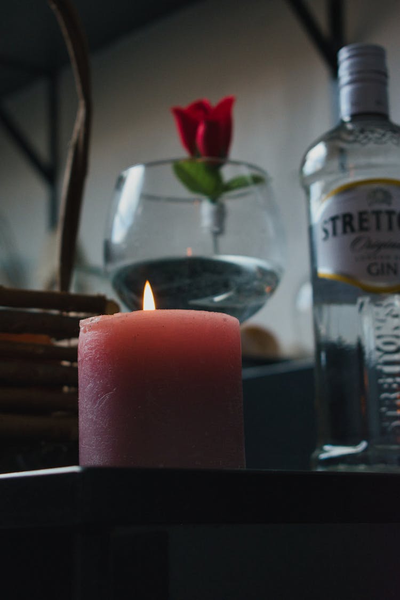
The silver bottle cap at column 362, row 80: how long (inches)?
Around 1.6 inches, longest side.
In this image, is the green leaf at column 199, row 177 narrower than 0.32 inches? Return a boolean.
false
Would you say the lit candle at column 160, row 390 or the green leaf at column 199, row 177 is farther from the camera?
Farther: the green leaf
